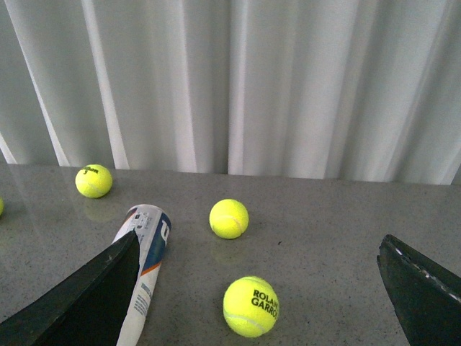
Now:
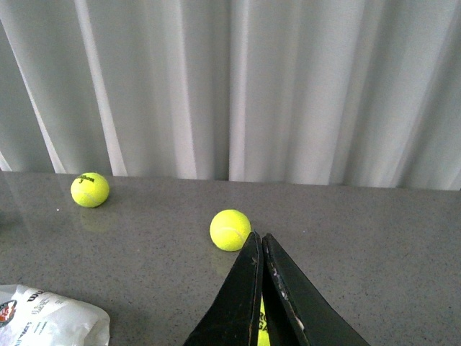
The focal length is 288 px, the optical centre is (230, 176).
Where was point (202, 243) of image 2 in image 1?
[201, 231]
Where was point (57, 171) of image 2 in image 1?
[61, 164]
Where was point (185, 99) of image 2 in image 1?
[186, 95]
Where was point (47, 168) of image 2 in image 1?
[52, 161]
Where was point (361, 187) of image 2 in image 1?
[355, 181]
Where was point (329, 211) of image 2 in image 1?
[324, 203]
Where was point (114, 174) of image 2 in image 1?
[117, 167]
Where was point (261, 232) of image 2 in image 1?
[258, 222]
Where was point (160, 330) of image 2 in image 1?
[162, 309]
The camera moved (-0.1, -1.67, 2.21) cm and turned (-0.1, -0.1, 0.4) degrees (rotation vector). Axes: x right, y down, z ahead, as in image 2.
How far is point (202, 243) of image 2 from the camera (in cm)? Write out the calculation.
In image 1: (201, 231)
Lens distortion: small
Corrected for the turn = (201, 231) rotated by (0.1, 0.1, -0.4) degrees = (202, 231)
Disparity in y = 231 - 243 = -12 px
Pixels from centre = 231 - 176 = 55 px
Depth = (focal length * move down - pixels from centre * move ahead) / disparity = (288 * (-1.67) - 55 * 2.21) / (-12) = (-480.96 - 121.55) / (-12) = -602.51 / (-12) = 50.2 cm
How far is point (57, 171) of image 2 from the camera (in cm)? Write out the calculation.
In image 1: (61, 164)
Lens distortion: small
Corrected for the turn = (61, 164) rotated by (0.1, 0.1, -0.4) degrees = (62, 165)
Disparity in y = 165 - 171 = -6 px, too small to triangulate
Estimated depth ≈ 69.6 cm
